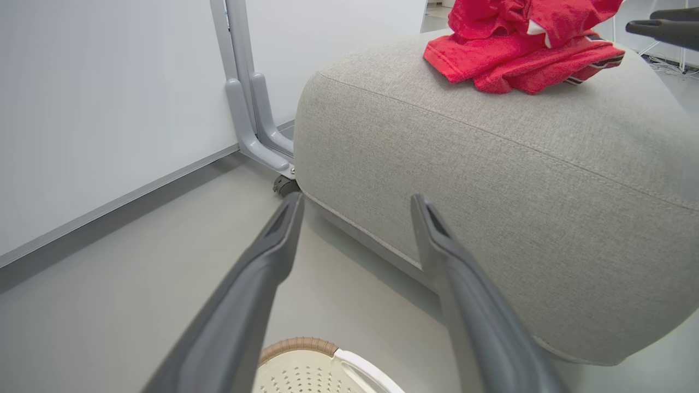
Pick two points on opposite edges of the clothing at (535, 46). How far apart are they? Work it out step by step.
Physical size ≈ 21.0 cm
Opposite edges: (427, 46), (613, 46)
Size in the image = 613 − 427 = 186 px
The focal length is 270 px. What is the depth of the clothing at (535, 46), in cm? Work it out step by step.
Depth = focal length × physical size / size in the image = 270 × 21.0 / 186 = 30.5 cm
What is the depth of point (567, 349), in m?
0.301
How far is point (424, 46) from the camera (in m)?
0.418
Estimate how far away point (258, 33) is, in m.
0.599
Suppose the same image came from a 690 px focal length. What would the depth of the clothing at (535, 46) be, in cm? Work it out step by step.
Depth = focal length × physical size / size in the image = 690 × 21.0 / 186 = 77.9 cm
